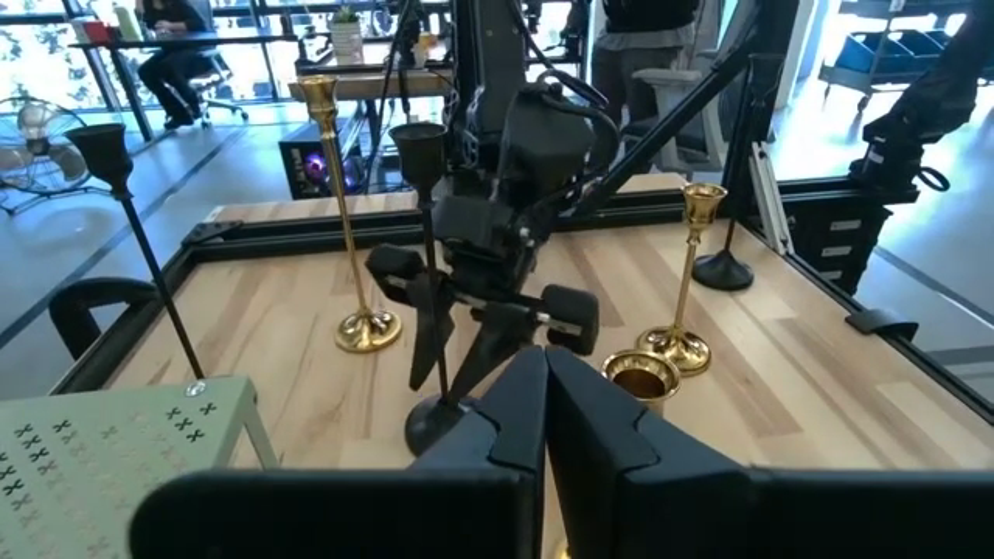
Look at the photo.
Along the camera's viewing axis, the gold holder at 367,333 is 20 in out.
The gold candlestick at 677,343 lies ahead of the gripper tips, along the gripper axis, by 13 in.
Relative to my fingers, the gold candlestick at 677,343 is on my right.
